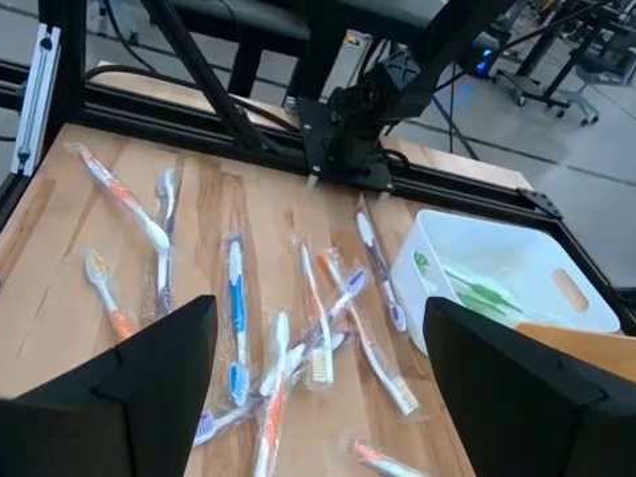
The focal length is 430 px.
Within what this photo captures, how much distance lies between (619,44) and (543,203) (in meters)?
5.031

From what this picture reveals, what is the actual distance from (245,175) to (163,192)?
0.382ft

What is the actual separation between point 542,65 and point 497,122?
1.645 m

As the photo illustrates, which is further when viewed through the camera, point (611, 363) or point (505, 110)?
point (505, 110)

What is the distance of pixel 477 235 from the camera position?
0.511m

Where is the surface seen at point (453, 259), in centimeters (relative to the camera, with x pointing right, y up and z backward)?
(15.9, -2.4, -52.2)

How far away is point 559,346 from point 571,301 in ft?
0.305

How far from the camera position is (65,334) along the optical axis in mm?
305

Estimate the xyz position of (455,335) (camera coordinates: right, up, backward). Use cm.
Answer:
(2.8, -2.0, -9.2)

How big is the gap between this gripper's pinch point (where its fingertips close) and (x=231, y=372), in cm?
23.8

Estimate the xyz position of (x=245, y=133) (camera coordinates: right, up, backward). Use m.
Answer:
(-0.091, 0.131, -0.532)

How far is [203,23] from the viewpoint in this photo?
2.501ft

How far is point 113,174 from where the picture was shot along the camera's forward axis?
17.58 inches

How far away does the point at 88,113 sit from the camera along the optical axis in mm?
480

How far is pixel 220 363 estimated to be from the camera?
1.104 ft

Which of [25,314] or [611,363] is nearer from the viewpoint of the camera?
[25,314]

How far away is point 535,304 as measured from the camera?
0.523m

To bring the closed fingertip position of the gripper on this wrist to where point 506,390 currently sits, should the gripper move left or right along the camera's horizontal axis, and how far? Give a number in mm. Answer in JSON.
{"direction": "right", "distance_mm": 31}

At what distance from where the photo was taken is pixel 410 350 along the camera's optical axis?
0.424m

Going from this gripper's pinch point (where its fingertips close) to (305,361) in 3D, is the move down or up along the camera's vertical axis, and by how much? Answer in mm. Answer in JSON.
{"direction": "down", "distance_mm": 81}

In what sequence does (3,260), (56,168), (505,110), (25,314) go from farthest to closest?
(505,110), (56,168), (3,260), (25,314)

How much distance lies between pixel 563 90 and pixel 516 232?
5.354 m

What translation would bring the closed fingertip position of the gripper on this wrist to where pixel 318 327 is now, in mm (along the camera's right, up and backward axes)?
(-1, -60, -269)

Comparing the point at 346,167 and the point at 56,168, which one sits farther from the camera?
the point at 346,167

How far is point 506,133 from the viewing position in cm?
384.5

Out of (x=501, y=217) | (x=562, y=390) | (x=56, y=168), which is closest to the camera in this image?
(x=562, y=390)

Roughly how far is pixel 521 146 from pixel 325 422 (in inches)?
152.73
